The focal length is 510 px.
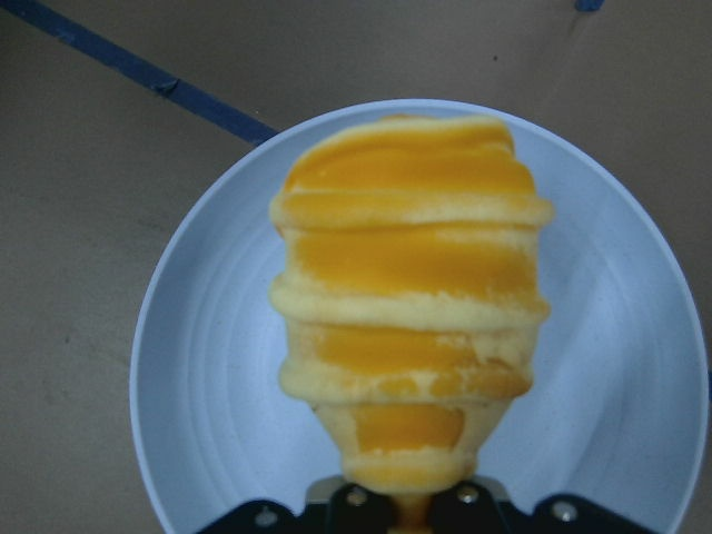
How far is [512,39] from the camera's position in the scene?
21.5 cm

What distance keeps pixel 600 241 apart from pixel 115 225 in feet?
0.623

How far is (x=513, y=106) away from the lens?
0.695 ft

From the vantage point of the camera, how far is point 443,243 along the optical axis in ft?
0.342

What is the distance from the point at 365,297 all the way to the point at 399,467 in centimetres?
3.6

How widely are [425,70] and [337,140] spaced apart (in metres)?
0.117

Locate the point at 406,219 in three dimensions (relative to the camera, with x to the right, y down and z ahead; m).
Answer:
(0.009, -0.009, 0.104)

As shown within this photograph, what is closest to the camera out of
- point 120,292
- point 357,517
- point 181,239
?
point 357,517

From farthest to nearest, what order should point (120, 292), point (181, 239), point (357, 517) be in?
point (120, 292), point (181, 239), point (357, 517)

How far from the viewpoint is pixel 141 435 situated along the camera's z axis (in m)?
0.175

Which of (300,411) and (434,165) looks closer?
(434,165)

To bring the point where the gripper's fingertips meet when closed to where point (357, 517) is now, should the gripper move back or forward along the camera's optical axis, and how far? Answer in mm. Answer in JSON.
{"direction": "back", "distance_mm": 53}

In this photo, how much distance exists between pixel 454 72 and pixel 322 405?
158 mm

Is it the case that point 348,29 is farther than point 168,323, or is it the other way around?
point 348,29

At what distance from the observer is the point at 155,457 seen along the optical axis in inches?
6.95

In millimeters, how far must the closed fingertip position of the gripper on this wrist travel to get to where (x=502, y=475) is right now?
58

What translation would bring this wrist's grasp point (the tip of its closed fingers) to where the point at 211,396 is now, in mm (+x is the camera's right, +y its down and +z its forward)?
(-67, -10, 33)

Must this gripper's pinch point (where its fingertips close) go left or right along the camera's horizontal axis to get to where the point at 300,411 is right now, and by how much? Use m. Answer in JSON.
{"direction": "left", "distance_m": 0.034}

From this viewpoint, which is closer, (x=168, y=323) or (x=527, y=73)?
(x=168, y=323)

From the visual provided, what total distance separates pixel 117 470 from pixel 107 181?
11.5 centimetres

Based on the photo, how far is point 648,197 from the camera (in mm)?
207

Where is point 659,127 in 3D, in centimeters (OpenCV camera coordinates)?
(12.2, -5.6, 21.0)

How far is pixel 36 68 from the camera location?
216 millimetres

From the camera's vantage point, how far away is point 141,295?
20.7 centimetres

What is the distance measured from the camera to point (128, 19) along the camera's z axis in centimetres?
21.8

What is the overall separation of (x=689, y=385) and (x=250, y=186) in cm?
17.0

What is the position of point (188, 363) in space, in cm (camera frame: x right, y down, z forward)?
(-6.5, 3.7, 19.1)
